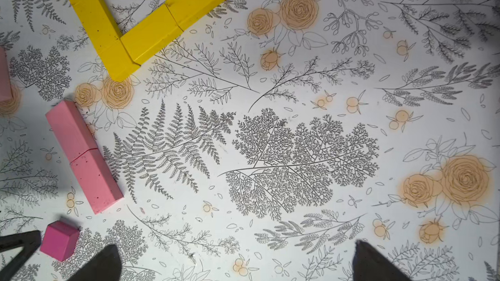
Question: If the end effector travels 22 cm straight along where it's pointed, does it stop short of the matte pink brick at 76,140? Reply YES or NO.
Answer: NO.

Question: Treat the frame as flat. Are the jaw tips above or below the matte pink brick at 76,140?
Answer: Below.

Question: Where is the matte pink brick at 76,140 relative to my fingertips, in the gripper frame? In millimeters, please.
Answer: 179 left, 47 down, 163 forward

